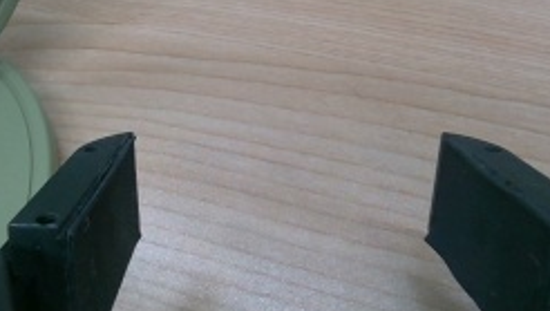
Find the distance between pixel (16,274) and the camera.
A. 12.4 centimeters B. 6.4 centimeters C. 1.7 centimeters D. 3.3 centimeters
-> B
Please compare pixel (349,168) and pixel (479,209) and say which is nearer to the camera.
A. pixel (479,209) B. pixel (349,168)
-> A
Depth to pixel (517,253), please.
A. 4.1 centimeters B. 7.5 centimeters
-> B
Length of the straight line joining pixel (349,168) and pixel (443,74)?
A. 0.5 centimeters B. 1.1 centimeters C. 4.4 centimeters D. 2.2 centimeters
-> C
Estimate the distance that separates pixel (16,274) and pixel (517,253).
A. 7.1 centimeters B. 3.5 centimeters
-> A
